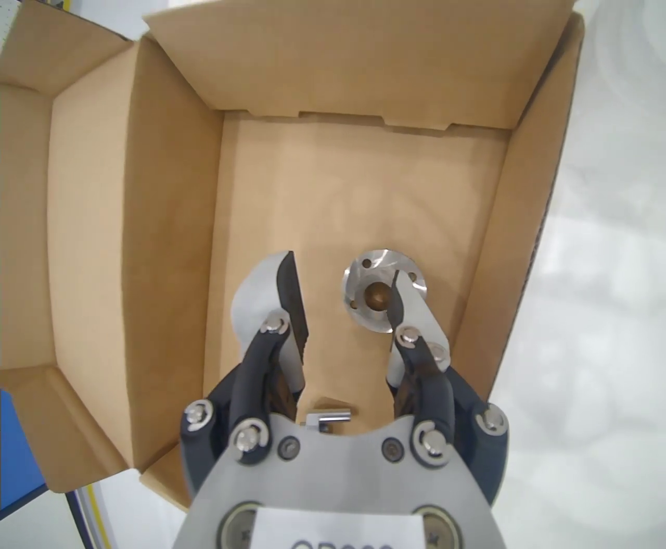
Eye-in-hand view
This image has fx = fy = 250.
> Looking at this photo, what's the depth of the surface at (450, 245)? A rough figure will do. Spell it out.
fifteen centimetres
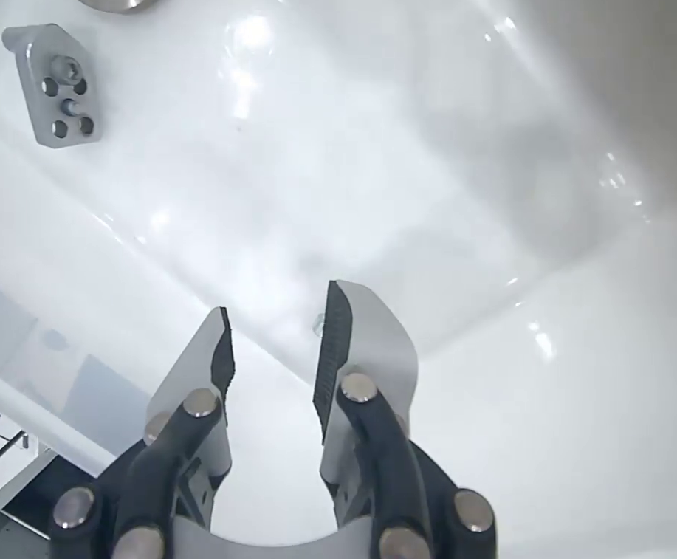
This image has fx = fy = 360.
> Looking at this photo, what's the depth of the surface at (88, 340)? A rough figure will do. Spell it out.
twenty-three centimetres
